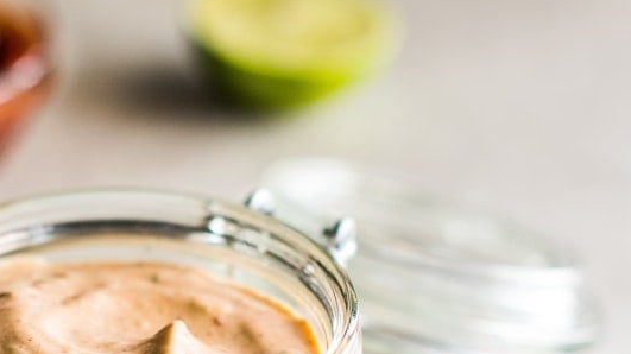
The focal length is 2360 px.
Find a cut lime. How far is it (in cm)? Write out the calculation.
Location: (286, 33)
Opposite edges: (183, 25), (397, 42)
Size in the image = √((397 - 183)² + (42 - 25)²) = 215 px
Actual size ≈ 5.6 cm
Distance = focal length × actual size / size in the image = 2360 × 5.6 / 215 = 61.5 cm
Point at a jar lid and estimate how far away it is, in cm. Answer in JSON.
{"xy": [440, 277], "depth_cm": 44.8}
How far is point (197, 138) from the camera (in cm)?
60.3
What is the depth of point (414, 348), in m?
0.439
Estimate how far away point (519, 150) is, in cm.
59.9
